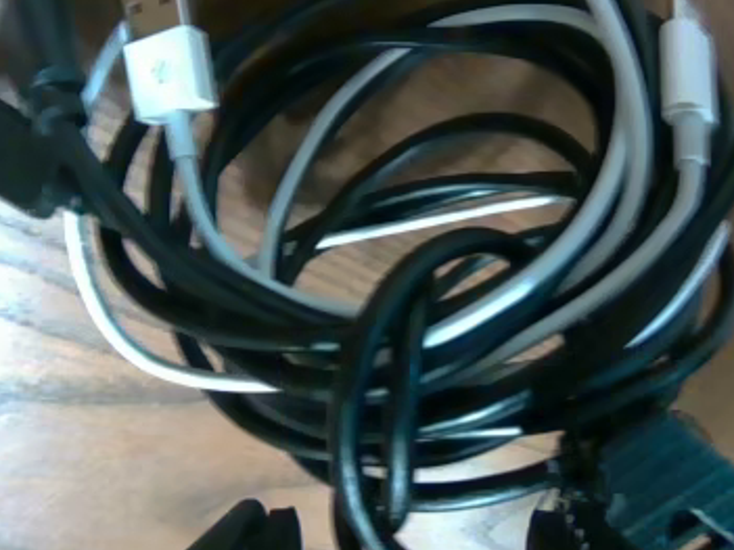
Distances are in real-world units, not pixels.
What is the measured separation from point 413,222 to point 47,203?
8.8cm

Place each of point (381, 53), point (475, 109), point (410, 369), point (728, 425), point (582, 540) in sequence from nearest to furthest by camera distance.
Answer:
point (582, 540) → point (410, 369) → point (381, 53) → point (475, 109) → point (728, 425)

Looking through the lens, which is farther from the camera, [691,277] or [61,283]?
[61,283]

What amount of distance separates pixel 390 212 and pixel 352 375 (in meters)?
0.078

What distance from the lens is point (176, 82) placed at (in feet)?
0.374

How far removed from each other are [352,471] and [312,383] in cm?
1.7

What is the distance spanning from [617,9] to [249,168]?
90 millimetres

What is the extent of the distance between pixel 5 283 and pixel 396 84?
101 mm

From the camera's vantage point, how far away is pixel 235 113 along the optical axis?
14.7cm

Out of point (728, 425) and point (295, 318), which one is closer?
point (295, 318)

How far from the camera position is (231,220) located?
17.1 centimetres

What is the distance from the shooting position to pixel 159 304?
117 mm

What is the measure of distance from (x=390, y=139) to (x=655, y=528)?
11.3cm

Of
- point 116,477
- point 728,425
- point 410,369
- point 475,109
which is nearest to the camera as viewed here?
point 410,369

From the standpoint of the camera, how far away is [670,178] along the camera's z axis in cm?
10.6

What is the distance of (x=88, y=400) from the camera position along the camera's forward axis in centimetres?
18.2

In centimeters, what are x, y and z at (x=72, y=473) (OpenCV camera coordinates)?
(-8.2, 5.6, 19.3)

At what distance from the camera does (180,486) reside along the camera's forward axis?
0.213 m

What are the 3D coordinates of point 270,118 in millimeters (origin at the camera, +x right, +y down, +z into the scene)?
(-21, -34, 151)

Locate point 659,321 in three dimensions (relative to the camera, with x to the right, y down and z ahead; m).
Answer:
(0.046, 0.007, 0.104)

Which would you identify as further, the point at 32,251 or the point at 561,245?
the point at 32,251

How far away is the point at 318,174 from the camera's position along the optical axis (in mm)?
173

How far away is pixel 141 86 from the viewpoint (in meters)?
0.116
